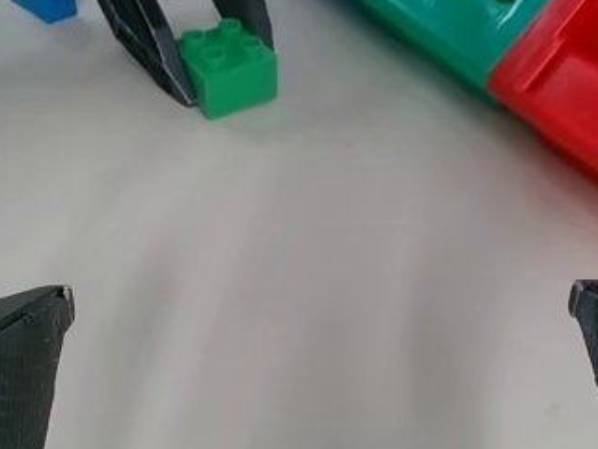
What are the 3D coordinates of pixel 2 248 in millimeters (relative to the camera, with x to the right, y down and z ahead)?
(-88, 7, 219)

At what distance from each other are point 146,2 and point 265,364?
0.512ft

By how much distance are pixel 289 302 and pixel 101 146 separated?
9.5 centimetres

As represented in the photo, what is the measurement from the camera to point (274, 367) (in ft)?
0.631

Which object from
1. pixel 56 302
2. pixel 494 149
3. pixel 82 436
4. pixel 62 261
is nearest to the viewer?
pixel 56 302

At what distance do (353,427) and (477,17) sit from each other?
0.526 ft

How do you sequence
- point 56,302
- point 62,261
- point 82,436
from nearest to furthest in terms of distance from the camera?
point 56,302 < point 82,436 < point 62,261

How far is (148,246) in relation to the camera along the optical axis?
223mm

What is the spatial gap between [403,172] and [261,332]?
85mm

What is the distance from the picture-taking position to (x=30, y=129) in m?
0.261

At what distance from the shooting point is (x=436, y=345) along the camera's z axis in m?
0.200

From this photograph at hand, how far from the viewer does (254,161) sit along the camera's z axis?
0.256 m

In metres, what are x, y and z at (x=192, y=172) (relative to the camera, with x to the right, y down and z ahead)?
(-0.036, -0.018, 0.250)

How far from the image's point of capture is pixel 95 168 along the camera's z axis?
248mm

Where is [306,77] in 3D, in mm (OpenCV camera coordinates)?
(3, -59, 298)

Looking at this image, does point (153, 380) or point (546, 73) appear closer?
point (153, 380)

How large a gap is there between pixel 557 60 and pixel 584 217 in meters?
0.053

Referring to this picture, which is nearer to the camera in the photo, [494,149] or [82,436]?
[82,436]

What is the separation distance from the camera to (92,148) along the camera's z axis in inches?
10.08

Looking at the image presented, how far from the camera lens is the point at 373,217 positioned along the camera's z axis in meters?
0.238

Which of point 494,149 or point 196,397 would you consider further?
point 494,149

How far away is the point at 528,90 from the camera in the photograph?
9.82 inches

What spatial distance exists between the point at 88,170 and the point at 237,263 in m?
0.066
